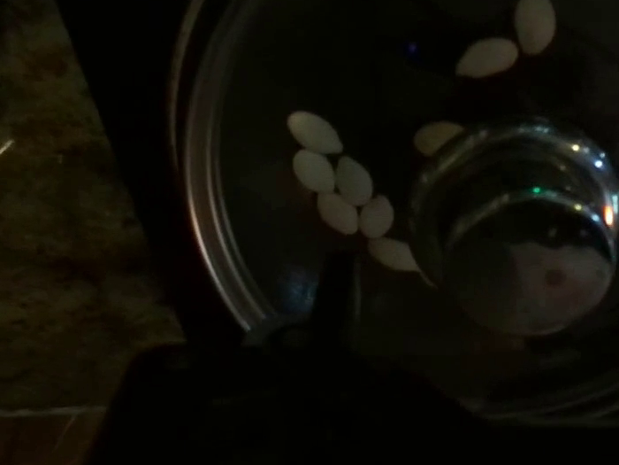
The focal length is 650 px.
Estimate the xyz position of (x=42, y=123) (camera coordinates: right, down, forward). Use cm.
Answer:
(-12.0, -5.0, 31.8)

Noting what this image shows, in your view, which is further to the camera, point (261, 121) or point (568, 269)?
point (261, 121)

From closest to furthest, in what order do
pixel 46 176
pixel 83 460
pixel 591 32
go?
pixel 591 32 → pixel 46 176 → pixel 83 460

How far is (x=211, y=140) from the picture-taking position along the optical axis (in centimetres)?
20.1

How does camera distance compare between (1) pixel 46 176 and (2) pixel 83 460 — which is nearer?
(1) pixel 46 176

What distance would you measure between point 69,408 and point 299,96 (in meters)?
0.32

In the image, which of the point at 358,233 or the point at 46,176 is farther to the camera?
the point at 46,176

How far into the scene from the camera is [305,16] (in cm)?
19.0

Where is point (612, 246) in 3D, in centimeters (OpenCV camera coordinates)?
(7.4, 0.4, 15.0)

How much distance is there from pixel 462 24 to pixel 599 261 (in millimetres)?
86

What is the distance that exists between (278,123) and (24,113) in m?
0.15

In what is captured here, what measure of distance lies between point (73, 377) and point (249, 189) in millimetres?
264

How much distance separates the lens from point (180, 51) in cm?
17.6

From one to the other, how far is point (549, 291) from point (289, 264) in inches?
3.95

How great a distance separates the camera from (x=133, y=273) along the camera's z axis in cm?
36.8

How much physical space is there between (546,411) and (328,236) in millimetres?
104

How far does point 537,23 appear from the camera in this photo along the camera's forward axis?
0.621 ft

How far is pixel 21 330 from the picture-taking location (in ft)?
1.34

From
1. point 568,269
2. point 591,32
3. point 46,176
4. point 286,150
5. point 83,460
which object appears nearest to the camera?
point 568,269

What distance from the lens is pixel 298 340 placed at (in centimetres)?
11.6

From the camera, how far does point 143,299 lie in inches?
14.96

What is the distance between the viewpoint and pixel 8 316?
40.4cm

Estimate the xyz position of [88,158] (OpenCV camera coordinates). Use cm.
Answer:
(-10.3, -3.6, 32.6)
